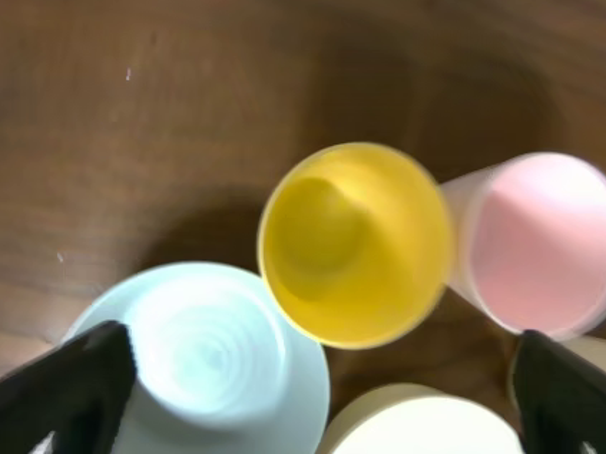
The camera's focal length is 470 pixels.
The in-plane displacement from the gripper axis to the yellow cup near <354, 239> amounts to 2 centimeters to the right and 6 centimeters down.
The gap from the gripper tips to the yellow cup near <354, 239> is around 16 centimeters.
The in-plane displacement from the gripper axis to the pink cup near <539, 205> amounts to 10 centimeters to the right and 2 centimeters down.
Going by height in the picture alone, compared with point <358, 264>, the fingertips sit lower.
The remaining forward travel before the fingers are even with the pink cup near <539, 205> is 12 centimeters.
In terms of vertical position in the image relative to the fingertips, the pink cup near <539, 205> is further up.
